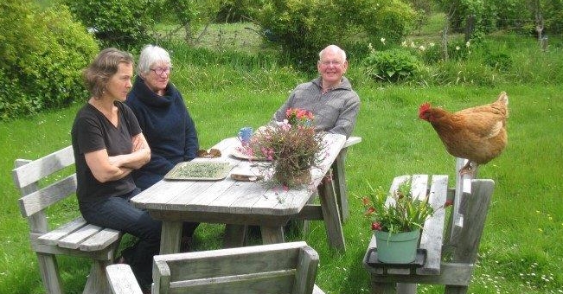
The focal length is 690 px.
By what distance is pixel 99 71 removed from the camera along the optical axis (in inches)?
175

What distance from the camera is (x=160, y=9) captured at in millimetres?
13983

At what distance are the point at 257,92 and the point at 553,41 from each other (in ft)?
22.7

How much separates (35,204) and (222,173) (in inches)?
46.7

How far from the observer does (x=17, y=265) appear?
202 inches

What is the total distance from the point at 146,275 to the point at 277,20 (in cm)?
934

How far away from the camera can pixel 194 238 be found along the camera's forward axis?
573 cm

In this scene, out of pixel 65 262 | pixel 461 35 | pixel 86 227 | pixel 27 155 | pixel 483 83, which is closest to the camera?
pixel 86 227

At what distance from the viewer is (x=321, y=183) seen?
5419 millimetres

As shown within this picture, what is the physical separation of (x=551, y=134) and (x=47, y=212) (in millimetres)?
5932

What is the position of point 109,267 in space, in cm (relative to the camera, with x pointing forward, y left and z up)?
(286, 71, -50)

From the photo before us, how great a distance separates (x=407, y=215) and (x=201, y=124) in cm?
607

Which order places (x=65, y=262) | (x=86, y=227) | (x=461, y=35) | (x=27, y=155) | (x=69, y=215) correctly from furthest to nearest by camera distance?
1. (x=461, y=35)
2. (x=27, y=155)
3. (x=69, y=215)
4. (x=65, y=262)
5. (x=86, y=227)

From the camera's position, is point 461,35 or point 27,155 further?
point 461,35

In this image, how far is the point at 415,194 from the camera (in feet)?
15.8

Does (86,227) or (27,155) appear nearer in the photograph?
(86,227)

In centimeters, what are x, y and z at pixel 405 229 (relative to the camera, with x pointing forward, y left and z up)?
(370, -66, -44)

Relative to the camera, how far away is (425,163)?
767 cm

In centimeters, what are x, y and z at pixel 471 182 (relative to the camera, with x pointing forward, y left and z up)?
(355, -98, -18)

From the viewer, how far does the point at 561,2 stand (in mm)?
14180

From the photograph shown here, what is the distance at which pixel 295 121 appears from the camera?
14.0 feet

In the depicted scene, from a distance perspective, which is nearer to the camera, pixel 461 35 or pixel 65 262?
pixel 65 262

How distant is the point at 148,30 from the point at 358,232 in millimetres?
9441
